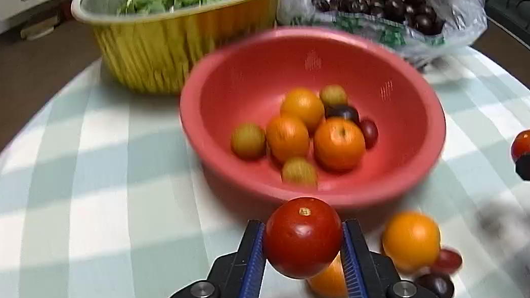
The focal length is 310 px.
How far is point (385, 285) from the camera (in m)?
0.082
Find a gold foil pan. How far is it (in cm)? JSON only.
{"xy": [181, 49], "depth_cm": 24.9}
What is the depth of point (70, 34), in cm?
131.8
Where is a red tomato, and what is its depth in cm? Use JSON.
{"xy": [303, 244], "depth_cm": 10.1}
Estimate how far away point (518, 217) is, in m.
0.229
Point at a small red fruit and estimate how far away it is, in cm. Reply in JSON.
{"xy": [447, 259], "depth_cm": 18.6}
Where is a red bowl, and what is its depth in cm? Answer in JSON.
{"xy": [393, 181], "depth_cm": 17.3}
